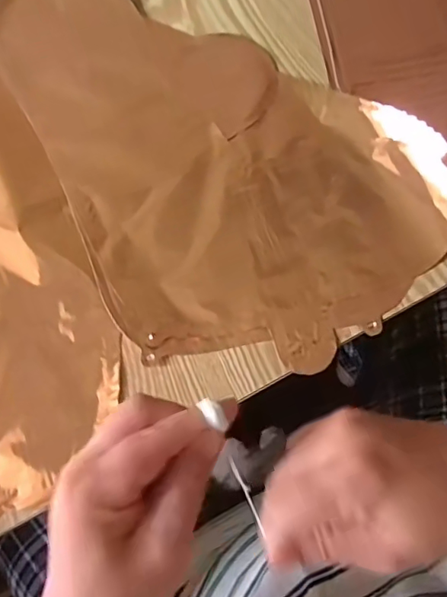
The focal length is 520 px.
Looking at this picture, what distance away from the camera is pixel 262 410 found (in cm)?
68.7

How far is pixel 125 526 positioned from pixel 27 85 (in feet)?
1.178

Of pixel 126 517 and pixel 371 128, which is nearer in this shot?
pixel 126 517

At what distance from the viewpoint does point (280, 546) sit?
9.46 inches

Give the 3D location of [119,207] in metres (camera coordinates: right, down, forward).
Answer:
(-0.079, -0.070, 0.393)

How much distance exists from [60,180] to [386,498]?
0.317 metres

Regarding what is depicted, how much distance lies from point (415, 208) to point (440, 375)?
0.252 m

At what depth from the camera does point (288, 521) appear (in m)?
0.236

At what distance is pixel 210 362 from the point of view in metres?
0.357

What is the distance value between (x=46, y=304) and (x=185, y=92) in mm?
204

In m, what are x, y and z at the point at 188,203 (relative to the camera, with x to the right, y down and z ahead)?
(-0.027, -0.073, 0.390)

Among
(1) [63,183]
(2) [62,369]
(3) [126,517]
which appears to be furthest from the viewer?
(1) [63,183]

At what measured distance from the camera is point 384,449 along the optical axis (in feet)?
0.772

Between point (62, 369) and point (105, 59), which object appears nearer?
point (62, 369)

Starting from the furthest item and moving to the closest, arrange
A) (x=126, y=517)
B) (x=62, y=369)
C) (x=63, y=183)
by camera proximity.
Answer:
1. (x=63, y=183)
2. (x=62, y=369)
3. (x=126, y=517)

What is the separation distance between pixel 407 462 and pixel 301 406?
0.453 meters

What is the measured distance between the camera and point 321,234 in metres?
0.376

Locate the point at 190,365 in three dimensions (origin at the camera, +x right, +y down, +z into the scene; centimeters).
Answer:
(-2.2, 4.5, 35.7)

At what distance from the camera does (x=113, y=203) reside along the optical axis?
0.394 metres

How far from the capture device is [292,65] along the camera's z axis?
0.422 metres

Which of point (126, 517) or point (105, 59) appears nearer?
point (126, 517)

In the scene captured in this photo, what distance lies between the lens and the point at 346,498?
0.232 meters

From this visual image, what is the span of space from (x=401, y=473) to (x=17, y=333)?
0.878ft
